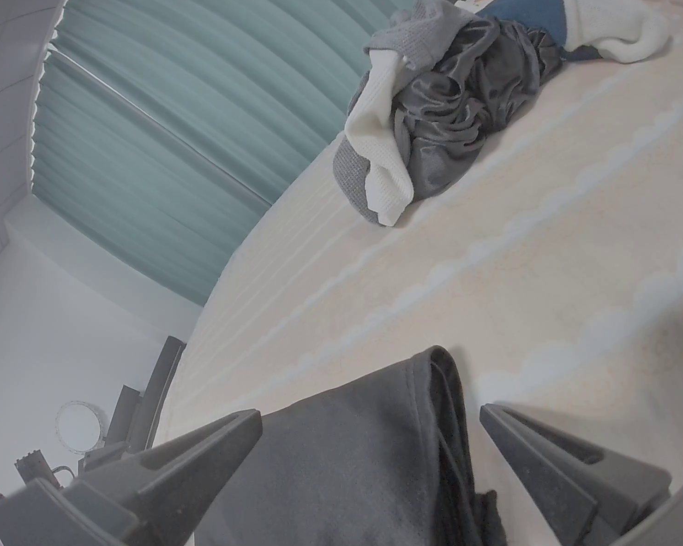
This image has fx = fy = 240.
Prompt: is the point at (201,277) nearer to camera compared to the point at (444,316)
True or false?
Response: False.

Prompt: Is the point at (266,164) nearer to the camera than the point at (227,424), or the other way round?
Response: point at (227,424)

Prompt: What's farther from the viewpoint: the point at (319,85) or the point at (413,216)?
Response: point at (319,85)

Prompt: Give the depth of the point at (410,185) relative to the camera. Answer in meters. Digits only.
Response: 0.196

